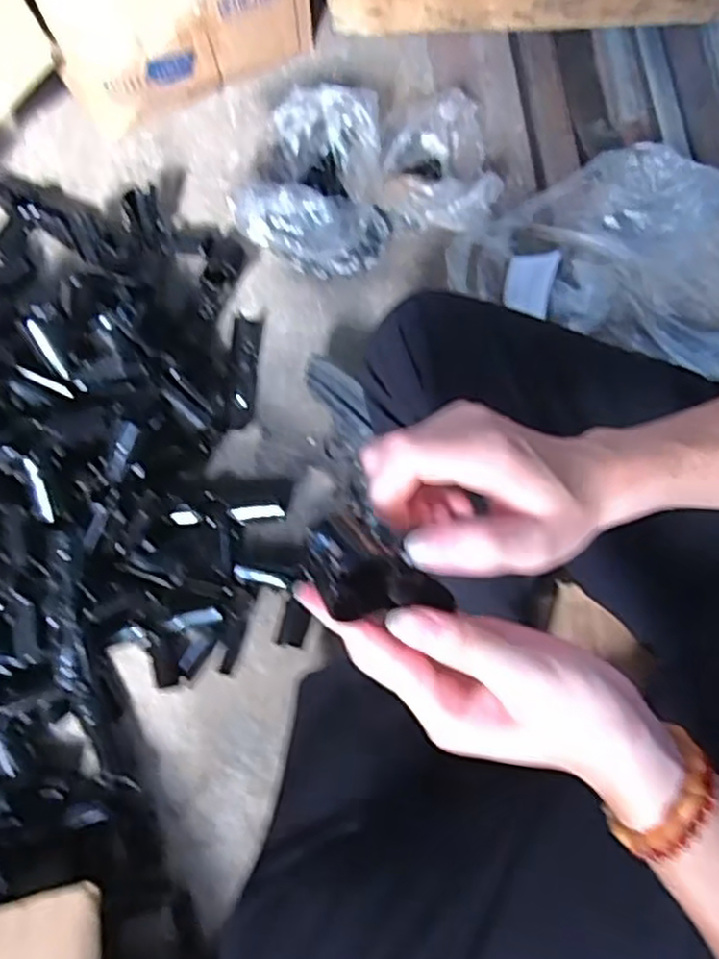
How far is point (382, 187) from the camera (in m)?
0.71
